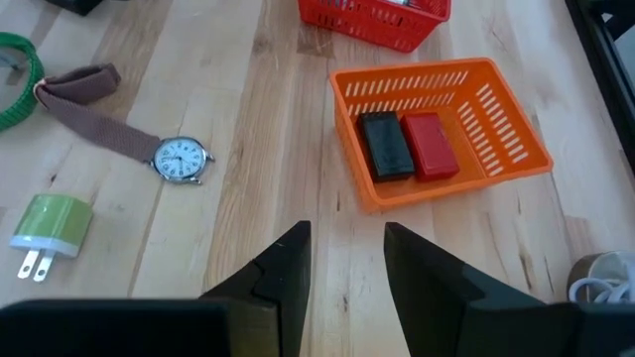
the black block at (386, 144) ahead of fingertips along the tool axis = 7 inches.
forward TCP travel left to the red block at (429, 145) = 7 inches.
closer object to fingertips the orange basket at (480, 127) vs the green charger = The green charger.
the brown-strap watch depth (from camera) = 10 inches.
